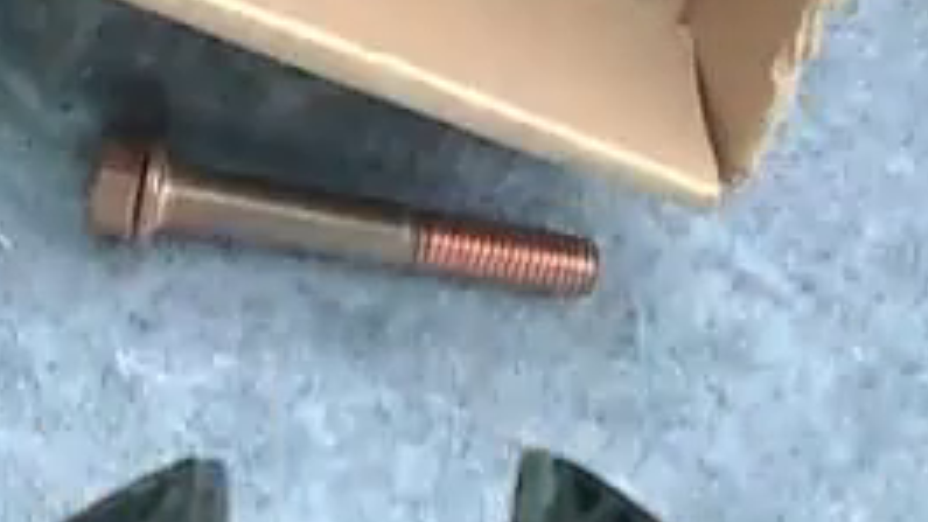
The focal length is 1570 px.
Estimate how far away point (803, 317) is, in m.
0.239
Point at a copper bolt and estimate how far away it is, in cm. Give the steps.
Location: (141, 197)
Endpoints: (93, 187), (596, 252)
Span in pixels = √((596 - 93)² + (252 - 187)²) = 507 px
Actual span ≈ 7.4 cm
Depth = focal length × actual span / span in pixels = 1570 × 7.4 / 507 = 22.9 cm
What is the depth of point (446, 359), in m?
0.240
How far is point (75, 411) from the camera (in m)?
0.242
